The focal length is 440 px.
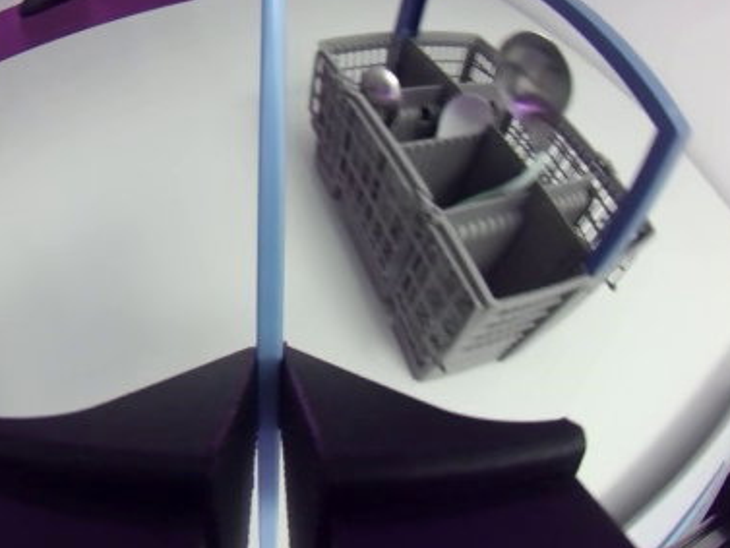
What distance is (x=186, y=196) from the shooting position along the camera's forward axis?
13.09 inches

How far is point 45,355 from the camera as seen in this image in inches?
9.45

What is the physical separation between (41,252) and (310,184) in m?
0.231

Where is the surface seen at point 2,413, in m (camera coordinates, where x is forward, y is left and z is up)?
(0.211, 0.235, -0.102)

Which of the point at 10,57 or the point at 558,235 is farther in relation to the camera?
the point at 10,57

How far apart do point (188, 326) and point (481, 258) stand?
194 millimetres

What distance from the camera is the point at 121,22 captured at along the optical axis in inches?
18.85

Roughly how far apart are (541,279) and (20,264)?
0.374 meters

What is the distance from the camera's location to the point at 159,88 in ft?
1.324

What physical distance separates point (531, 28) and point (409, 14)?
1.674 ft

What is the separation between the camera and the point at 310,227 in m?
0.337

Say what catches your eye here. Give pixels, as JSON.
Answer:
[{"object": "thin light-blue rod", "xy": [268, 146]}]

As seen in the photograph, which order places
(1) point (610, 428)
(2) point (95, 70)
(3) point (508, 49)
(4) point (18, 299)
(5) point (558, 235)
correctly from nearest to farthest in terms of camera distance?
(3) point (508, 49)
(5) point (558, 235)
(4) point (18, 299)
(1) point (610, 428)
(2) point (95, 70)

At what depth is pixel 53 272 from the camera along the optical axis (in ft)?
0.895

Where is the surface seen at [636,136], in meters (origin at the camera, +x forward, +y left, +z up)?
(0.519, -0.396, 0.179)

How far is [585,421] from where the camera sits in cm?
29.1

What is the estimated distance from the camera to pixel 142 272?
0.948ft

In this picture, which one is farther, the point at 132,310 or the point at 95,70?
the point at 95,70
